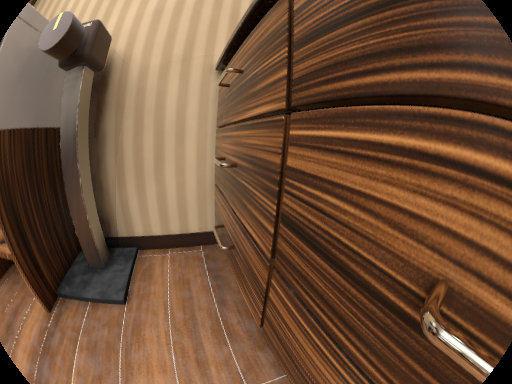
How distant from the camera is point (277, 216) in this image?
235 mm

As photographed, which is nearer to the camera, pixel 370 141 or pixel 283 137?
pixel 370 141

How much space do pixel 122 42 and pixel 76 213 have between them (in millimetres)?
651

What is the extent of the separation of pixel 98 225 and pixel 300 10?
0.777 m

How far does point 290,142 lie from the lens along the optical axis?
0.621 feet

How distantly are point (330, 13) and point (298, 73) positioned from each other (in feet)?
0.257

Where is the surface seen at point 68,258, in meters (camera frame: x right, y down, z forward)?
(-0.740, 0.262, 0.387)

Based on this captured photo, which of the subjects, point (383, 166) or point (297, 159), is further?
point (297, 159)

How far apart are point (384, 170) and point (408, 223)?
0.118 feet

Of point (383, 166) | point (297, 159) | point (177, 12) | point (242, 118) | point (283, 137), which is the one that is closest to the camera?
point (383, 166)

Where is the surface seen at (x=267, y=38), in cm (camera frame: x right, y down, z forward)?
(1.8, -24.5, 21.2)

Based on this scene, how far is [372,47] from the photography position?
0.250 ft

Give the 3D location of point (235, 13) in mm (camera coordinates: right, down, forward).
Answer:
(-88, -770, 493)

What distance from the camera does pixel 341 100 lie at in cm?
11.8

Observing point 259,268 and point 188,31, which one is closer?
point 259,268

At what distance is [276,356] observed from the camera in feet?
0.775

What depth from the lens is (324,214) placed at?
0.146m

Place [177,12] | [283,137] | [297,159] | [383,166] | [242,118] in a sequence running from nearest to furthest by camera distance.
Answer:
[383,166] < [297,159] < [283,137] < [242,118] < [177,12]

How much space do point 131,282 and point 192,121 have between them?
624mm

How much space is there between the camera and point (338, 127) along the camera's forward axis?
0.406ft

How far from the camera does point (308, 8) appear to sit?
4.63 inches

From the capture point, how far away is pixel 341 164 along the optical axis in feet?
0.412

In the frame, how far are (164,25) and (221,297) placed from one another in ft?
3.339
